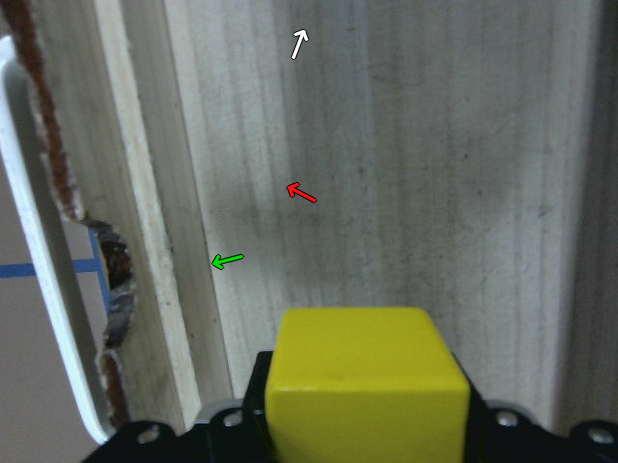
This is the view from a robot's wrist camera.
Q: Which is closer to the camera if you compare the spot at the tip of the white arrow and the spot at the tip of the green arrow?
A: spot at the tip of the white arrow
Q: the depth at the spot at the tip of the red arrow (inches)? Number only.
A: 7
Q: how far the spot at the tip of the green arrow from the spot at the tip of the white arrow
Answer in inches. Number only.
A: 4
